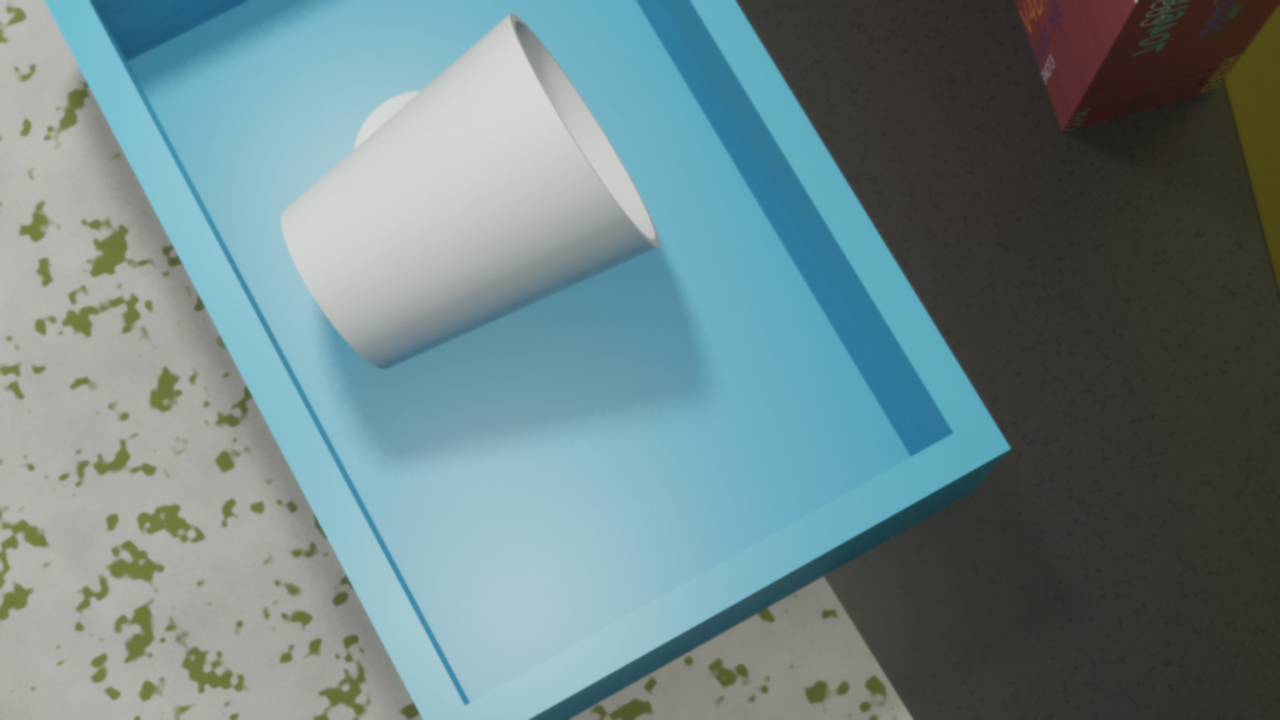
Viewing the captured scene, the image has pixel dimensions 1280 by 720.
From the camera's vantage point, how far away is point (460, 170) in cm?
64.6

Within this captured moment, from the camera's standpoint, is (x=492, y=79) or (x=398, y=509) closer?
(x=492, y=79)

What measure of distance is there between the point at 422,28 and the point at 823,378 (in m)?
0.196

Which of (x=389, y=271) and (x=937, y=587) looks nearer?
(x=389, y=271)

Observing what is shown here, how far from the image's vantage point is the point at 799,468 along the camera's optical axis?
0.723 m

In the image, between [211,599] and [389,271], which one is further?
[211,599]

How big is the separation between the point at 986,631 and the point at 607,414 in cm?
15.1

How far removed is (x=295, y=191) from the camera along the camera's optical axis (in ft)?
2.452

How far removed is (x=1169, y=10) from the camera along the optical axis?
0.662 m

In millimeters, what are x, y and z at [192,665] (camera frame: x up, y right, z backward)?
(-104, -153, -709)

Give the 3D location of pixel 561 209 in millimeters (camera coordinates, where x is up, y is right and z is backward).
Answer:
(47, -24, -646)

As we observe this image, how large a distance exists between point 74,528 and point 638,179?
0.765 ft

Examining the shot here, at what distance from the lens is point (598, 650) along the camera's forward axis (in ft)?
2.086

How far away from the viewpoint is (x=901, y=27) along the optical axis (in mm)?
768

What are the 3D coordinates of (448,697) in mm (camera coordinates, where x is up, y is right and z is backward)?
(-103, -58, -632)

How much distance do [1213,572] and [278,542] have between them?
1.062 feet

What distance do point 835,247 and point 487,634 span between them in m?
0.177

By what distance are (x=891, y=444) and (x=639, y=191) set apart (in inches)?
5.04

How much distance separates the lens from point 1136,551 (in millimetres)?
720

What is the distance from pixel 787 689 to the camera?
70.7 centimetres

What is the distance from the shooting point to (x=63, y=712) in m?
0.705
